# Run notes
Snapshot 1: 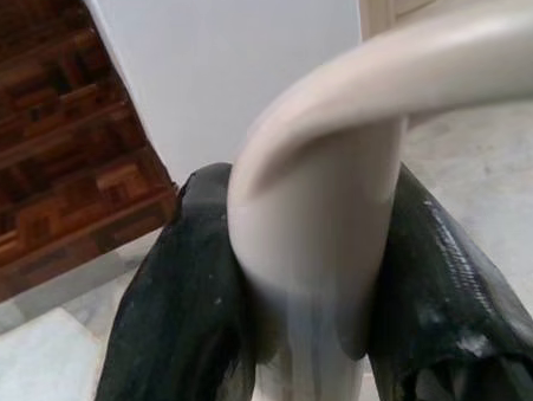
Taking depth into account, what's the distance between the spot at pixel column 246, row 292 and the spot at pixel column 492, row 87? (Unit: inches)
1.7 inches
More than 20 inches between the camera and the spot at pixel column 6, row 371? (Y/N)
Y
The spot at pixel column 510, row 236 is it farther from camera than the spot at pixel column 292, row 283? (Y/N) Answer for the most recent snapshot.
Y
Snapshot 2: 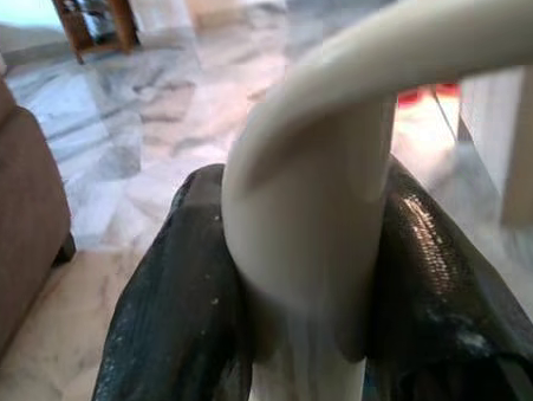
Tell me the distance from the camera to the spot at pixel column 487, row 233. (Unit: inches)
42.9 inches
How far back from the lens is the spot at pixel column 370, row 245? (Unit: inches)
2.4 inches
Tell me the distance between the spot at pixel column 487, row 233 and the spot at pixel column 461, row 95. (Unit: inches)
16.2 inches
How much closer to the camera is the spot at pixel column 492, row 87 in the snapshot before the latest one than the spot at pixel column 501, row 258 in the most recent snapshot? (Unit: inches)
37.9 inches
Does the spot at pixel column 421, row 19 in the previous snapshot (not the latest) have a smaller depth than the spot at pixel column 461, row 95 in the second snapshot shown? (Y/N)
Y
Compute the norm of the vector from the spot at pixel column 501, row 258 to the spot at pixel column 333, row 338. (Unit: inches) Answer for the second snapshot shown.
42.4 inches
